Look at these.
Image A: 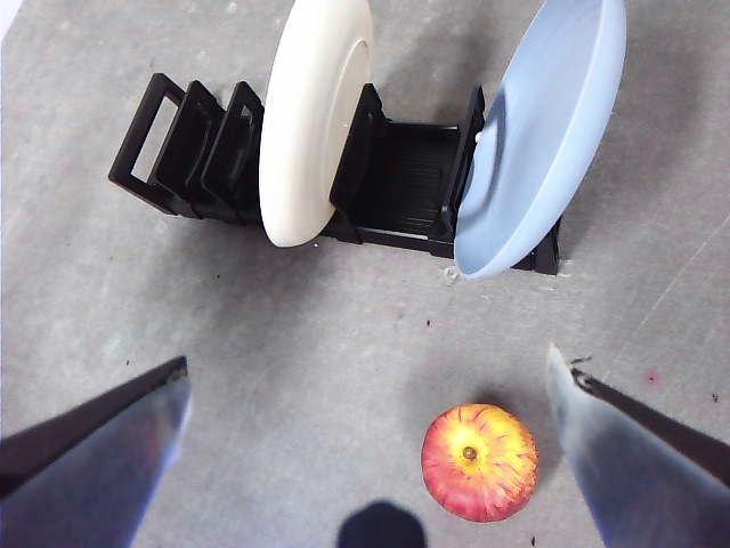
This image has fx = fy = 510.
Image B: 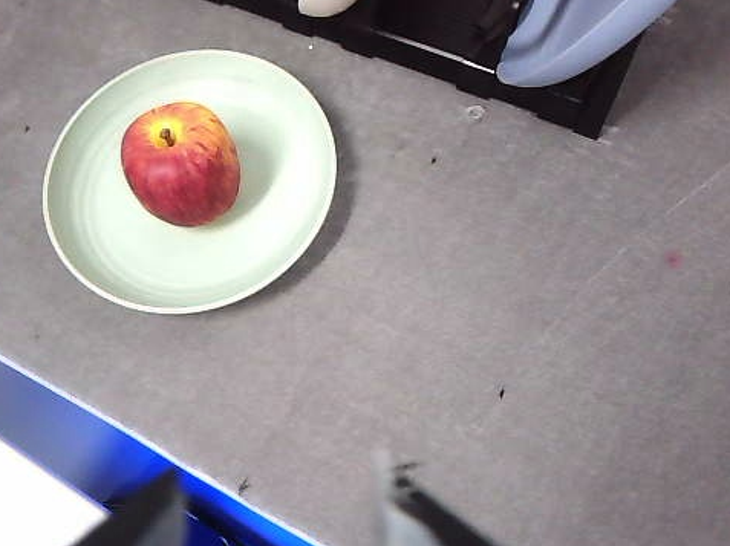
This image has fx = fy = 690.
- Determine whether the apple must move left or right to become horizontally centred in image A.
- left
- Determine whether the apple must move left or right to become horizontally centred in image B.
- right
